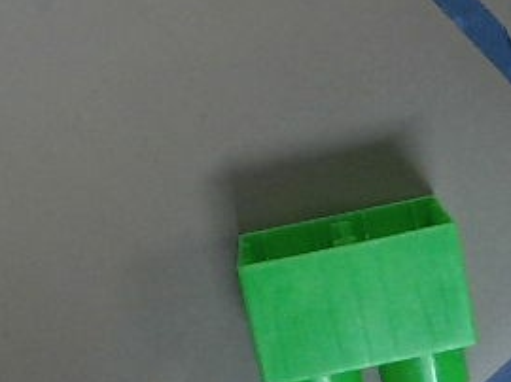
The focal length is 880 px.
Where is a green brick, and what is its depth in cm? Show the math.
Location: (351, 292)
Edge pixels: (255, 337), (468, 293)
Size in pixels = √((468 - 255)² + (337 - 293)²) = 217 px
Physical size ≈ 6.1 cm
Depth = focal length · physical size / size in pixels = 880 · 6.1 / 217 = 24.7 cm
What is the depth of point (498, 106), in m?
0.268
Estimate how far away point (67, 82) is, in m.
0.266
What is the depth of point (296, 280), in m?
0.243
